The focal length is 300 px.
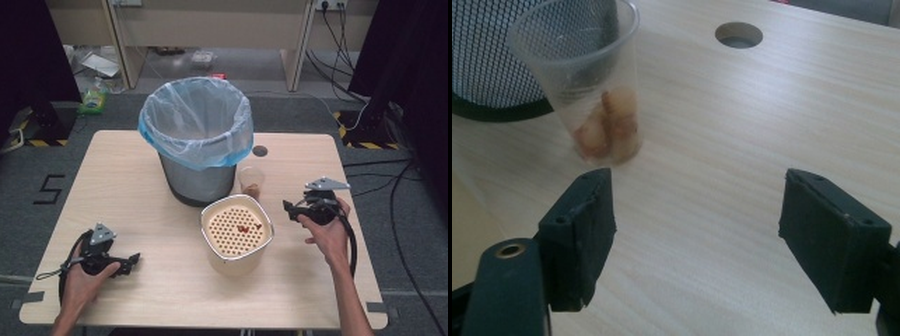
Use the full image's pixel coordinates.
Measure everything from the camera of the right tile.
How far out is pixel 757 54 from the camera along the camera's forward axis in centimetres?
29.8

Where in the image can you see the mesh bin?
(464,57)

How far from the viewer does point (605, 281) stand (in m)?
0.18

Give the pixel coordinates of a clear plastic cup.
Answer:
(586, 84)

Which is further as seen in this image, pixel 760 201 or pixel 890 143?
pixel 890 143

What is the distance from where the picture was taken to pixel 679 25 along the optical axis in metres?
0.33

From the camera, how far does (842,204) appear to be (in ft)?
0.24

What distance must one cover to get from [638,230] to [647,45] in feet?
0.65

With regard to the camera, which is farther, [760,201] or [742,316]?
[760,201]

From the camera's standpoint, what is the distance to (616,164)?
222 millimetres

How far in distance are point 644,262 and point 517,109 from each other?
0.529ft

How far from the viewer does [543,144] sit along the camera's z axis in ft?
0.77

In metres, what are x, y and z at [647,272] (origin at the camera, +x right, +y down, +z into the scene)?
(-0.017, 0.062, 0.180)

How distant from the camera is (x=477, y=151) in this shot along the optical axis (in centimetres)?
23.0

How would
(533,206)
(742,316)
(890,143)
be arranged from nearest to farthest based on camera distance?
1. (742,316)
2. (533,206)
3. (890,143)

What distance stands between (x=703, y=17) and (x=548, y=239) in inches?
12.98

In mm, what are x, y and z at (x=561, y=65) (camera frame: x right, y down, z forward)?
(-58, -53, 154)

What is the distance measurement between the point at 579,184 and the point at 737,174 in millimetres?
152

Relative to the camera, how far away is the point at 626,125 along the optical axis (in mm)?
203
